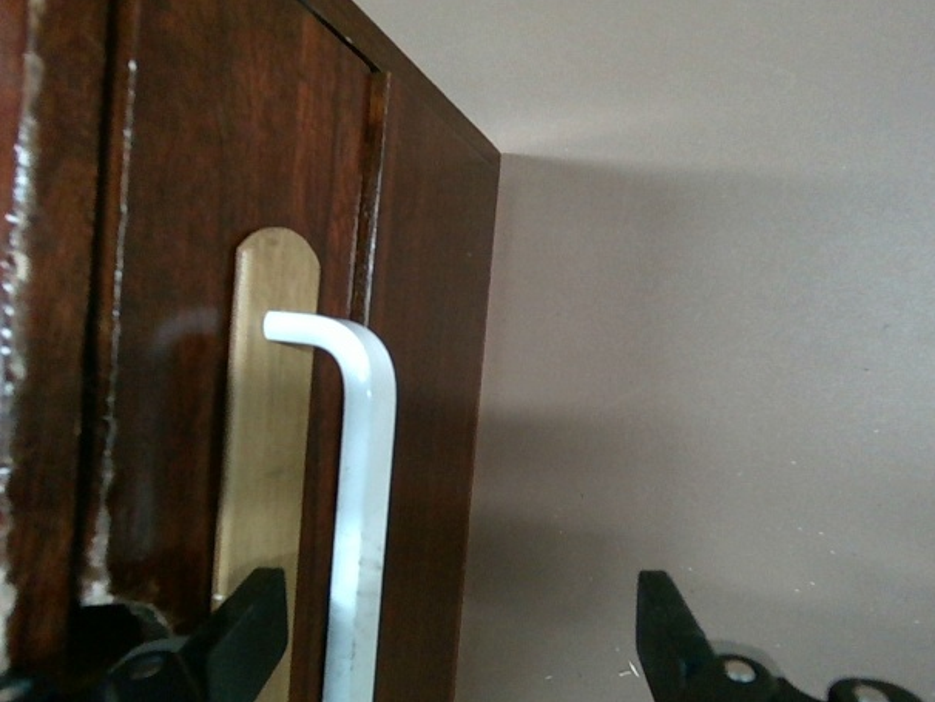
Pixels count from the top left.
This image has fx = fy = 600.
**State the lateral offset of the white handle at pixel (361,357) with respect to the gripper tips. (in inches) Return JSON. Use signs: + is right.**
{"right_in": -0.8}

